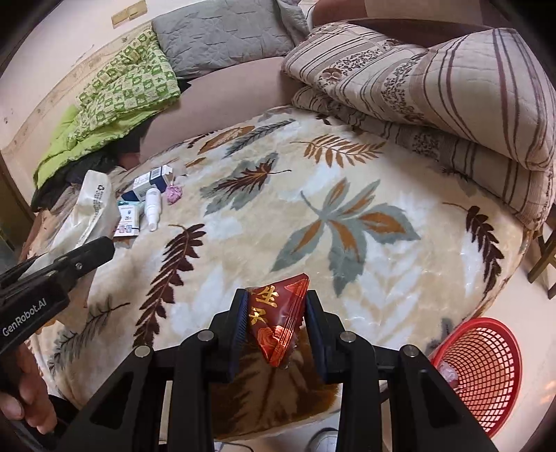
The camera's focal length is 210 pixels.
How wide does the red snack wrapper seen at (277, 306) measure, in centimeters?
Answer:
2.7
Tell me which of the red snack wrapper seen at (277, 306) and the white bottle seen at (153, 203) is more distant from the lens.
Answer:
white bottle
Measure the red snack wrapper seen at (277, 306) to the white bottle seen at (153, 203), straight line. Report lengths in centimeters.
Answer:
29.4
